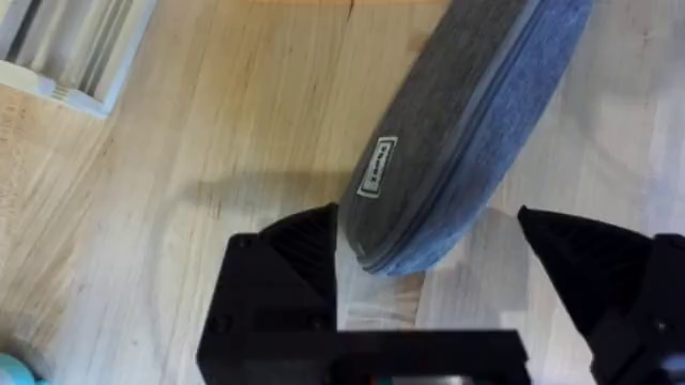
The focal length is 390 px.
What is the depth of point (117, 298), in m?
0.260
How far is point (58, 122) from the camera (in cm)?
26.7
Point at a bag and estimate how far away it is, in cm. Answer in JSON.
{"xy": [470, 127], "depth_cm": 19.8}
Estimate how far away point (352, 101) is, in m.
0.273
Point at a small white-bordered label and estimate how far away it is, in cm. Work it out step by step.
Location: (377, 169)
Opposite edges: (366, 197), (386, 137)
Span in the image = √((386 - 366)² + (197 - 137)²) = 63 px
Actual span ≈ 3.8 cm
Depth = focal length · actual span / span in the image = 390 · 3.8 / 63 = 23.5 cm
